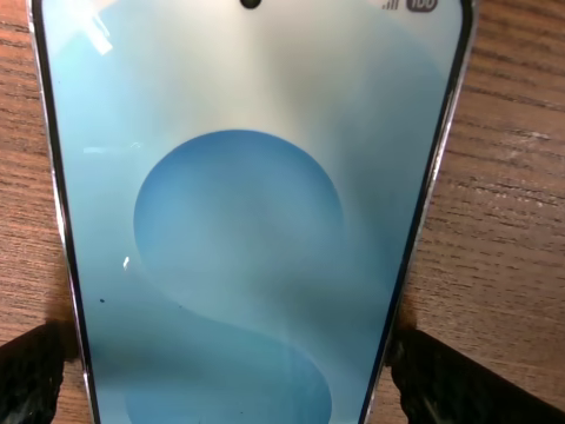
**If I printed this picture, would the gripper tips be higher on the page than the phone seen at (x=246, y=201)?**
No.

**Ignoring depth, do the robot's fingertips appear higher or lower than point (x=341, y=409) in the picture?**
Higher.

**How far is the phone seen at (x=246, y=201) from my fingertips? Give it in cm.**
About 4.2 centimetres.

